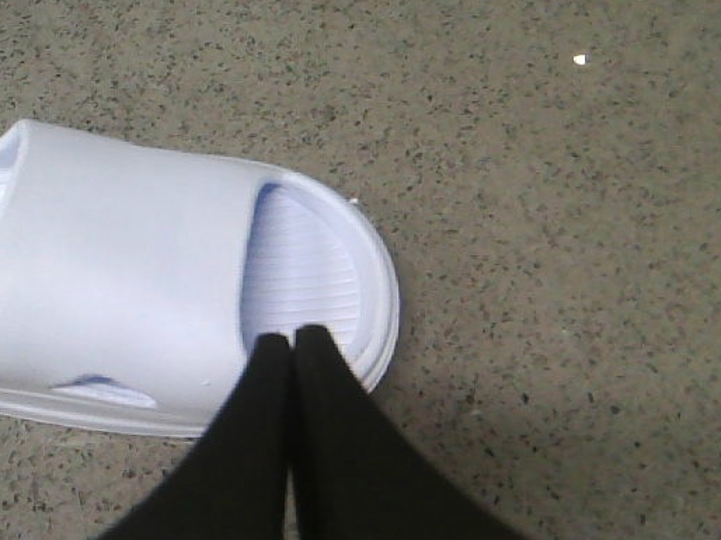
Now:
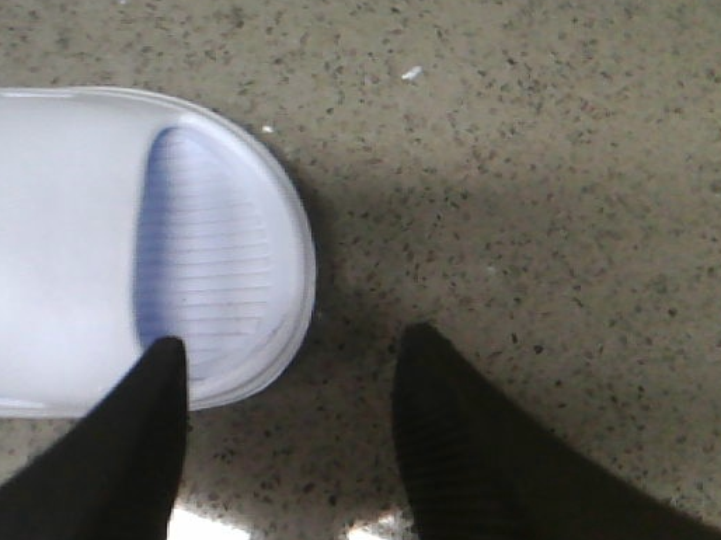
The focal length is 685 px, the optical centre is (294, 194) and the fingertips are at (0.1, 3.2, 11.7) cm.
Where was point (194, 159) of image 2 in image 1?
[292, 213]
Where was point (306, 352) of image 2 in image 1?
[387, 394]
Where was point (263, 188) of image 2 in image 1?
[352, 233]
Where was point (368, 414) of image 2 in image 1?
[446, 459]
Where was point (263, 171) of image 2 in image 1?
[353, 220]
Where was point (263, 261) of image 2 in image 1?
[350, 297]
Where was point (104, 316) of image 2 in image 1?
[215, 317]
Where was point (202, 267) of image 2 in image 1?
[296, 301]
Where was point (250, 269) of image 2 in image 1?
[339, 303]
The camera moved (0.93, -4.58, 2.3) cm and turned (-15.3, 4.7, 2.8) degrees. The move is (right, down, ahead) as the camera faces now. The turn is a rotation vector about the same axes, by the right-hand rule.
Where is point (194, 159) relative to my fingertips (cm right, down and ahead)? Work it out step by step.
Match in image 1: (292, 213)
Lens distortion: small
With the camera's turn undone = (292, 213) rotated by (15.3, -4.7, -2.8) degrees = (231, 28)
Disparity in y = 28 - 159 = -131 px
Pixels from centre = 28 - 194 = -166 px
Depth = (focal length * move down - pixels from centre * move ahead) / disparity = (685 * (-4.58) - (-166) * 2.3) / (-131) = (-3137.3 - (-381.8)) / (-131) = -2755.5 / (-131) = 21.0 cm
Right of the camera = (x - centre x) * depth / focal length = (194 - 294) * 21.0 / 685 = -3.1 cm
Down from the camera = (y - centre y) * depth / focal length = (159 - 194) * 21.0 / 685 = -1.1 cm
From the fingertips = (right, down, depth) - fingertips = (-3.1, -1.1, 21.0) - (0.1, 3.2, 11.7) = (-3.2, -4.3, 9.3) cm
Is that point where the fingertips would close? no
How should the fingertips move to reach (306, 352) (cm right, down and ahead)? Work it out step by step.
Match in image 1: (387, 394)
Lens distortion: small
With the camera's turn undone = (387, 394) rotated by (15.3, -4.7, -2.8) degrees = (332, 202)
Disparity in y = 202 - 352 = -150 px
Pixels from centre = 202 - 194 = 8 px
Depth = (focal length * move down - pixels from centre * move ahead) / disparity = (685 * (-4.58) - 8 * 2.3) / (-150) = (-3137.3 - 18.4) / (-150) = -3155.7 / (-150) = 21.0 cm
Right of the camera = (x - centre x) * depth / focal length = (306 - 294) * 21.0 / 685 = 0.4 cm
Down from the camera = (y - centre y) * depth / focal length = (352 - 194) * 21.0 / 685 = 4.8 cm
From the fingertips = (right, down, depth) - fingertips = (0.4, 4.8, 21.0) - (0.1, 3.2, 11.7) = (0.3, 1.6, 9.3) cm
Is that point where the fingertips would close? no
